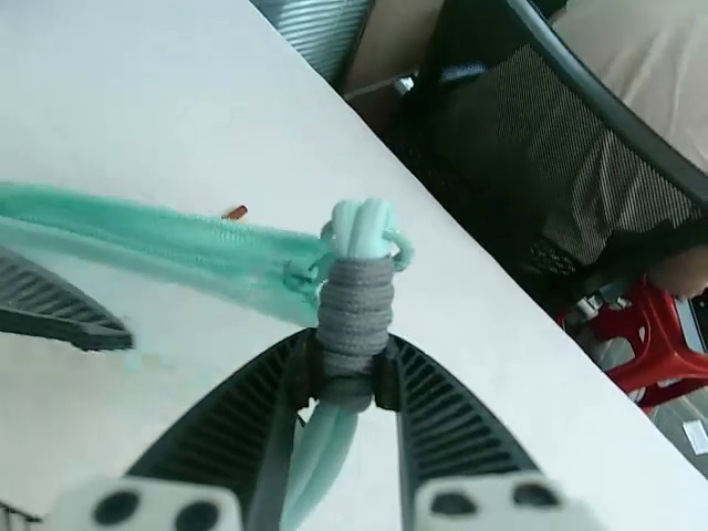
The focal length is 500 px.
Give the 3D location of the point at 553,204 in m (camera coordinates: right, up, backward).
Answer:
(0.296, 0.097, -0.783)

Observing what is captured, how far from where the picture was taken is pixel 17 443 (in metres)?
0.312

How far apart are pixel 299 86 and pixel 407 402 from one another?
552 millimetres

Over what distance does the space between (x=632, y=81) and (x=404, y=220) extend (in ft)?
1.295

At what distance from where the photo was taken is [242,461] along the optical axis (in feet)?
0.283

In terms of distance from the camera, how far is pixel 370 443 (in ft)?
1.341

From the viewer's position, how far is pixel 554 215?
781 millimetres

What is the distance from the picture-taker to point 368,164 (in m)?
0.578

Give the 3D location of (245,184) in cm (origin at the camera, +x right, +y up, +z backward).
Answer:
(-11.7, 8.0, -48.8)

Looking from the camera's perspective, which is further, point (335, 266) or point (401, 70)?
point (401, 70)

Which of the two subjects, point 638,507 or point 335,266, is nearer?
point 335,266

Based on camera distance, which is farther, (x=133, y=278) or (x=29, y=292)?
(x=133, y=278)

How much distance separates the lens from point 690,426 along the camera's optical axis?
1.725 meters

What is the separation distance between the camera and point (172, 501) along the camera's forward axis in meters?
0.073

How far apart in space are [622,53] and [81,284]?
0.715m

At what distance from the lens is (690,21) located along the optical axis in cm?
65.8

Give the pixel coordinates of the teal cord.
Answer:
[361,231]
